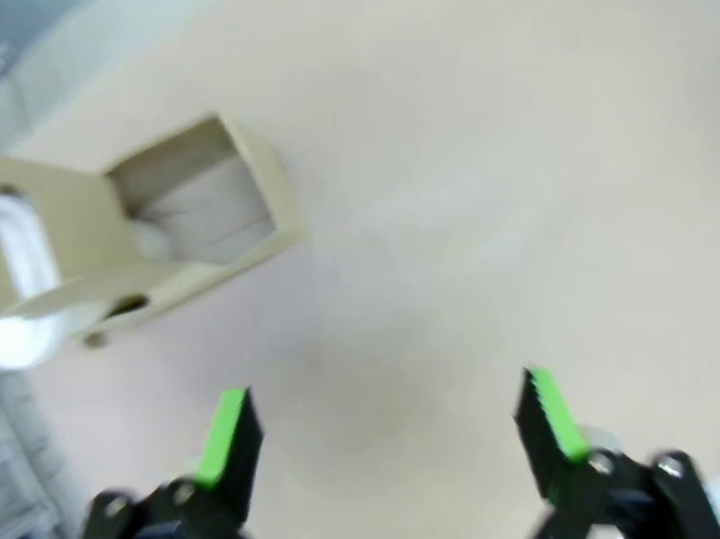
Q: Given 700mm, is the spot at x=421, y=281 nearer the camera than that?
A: yep
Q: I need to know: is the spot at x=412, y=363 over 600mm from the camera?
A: nope
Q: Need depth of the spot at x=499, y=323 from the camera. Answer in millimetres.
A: 330mm
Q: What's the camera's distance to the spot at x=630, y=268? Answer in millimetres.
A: 318mm
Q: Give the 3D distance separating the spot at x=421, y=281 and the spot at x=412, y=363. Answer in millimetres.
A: 63mm
